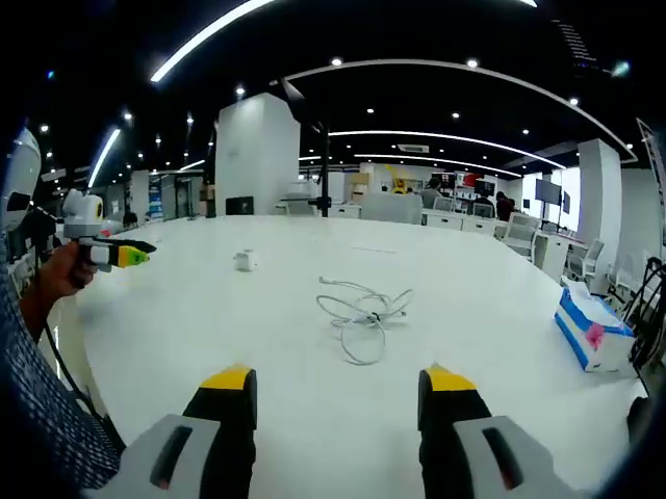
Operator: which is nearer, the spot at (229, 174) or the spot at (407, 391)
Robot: The spot at (407, 391).
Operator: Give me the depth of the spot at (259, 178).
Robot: 9.1 ft.
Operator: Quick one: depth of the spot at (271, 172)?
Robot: 9.7 ft.
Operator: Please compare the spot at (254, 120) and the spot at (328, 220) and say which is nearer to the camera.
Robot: The spot at (328, 220).
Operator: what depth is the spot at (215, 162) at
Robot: 9.5 ft.
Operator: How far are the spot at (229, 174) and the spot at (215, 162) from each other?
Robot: 1.3 ft.
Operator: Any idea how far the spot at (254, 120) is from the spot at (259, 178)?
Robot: 3.0 ft.
